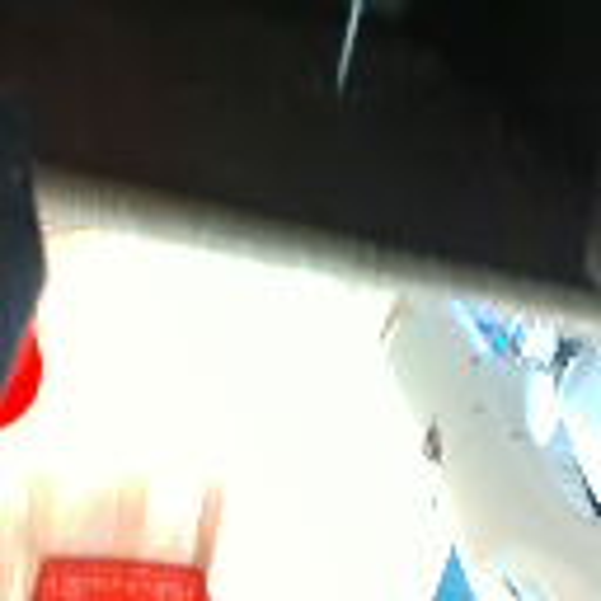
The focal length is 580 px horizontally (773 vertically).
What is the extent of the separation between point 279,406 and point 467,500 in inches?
9.34

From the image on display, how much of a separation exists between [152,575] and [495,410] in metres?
0.457

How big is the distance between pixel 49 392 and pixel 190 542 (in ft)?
0.798

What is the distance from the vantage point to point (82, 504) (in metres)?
0.714

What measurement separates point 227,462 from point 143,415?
0.384ft

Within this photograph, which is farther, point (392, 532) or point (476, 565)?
point (392, 532)

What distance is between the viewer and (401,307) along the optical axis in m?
0.692

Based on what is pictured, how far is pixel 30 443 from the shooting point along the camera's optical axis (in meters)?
0.668

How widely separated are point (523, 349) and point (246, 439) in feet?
1.193

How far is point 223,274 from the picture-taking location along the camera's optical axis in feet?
2.073

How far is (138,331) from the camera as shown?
0.639 metres

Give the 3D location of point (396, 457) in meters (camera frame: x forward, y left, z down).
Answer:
(0.781, -0.128, 0.160)

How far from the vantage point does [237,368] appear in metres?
0.682

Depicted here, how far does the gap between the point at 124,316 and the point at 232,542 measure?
295 millimetres

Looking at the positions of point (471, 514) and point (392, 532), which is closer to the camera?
point (471, 514)

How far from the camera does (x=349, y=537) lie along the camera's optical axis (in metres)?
0.822

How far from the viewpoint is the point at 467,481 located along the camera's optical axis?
1.950 ft

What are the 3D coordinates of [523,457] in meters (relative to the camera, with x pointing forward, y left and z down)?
(0.585, -0.222, 0.119)

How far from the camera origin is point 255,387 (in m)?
0.697

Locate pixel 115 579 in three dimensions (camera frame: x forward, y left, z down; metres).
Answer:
(0.739, 0.235, 0.266)
